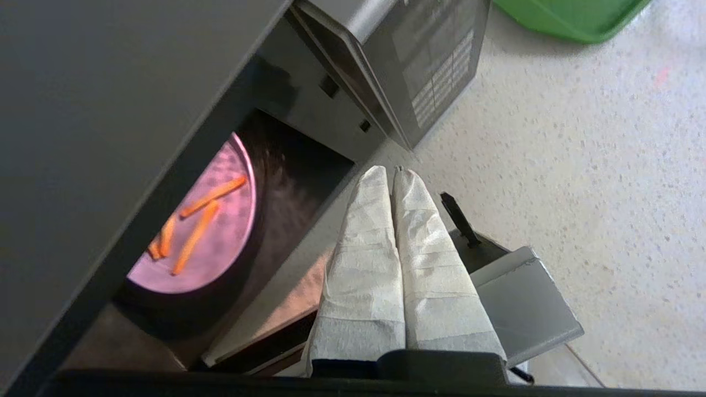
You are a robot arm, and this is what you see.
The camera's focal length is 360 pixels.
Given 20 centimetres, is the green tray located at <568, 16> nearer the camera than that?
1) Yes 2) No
2)

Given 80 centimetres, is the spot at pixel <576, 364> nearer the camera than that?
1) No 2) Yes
2)

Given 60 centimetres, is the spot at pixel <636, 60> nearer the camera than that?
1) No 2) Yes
2)

